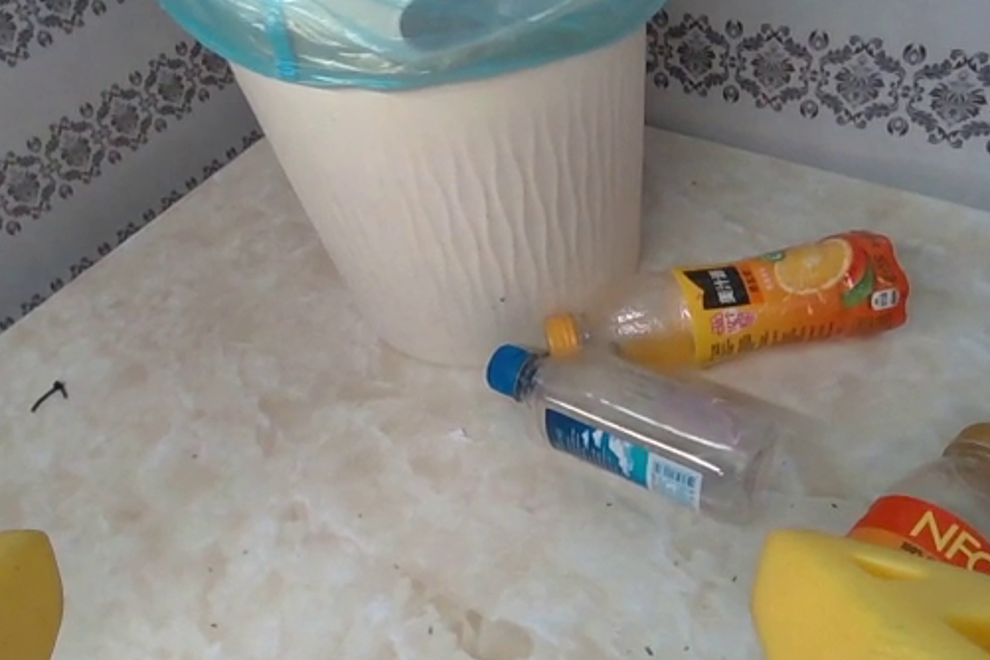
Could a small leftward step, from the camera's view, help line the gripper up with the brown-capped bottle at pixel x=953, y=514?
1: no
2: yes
1
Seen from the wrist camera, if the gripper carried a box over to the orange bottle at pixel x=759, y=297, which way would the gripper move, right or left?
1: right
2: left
1
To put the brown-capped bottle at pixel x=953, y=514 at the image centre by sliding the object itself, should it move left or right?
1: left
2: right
1
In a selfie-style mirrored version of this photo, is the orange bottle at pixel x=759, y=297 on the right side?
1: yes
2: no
2
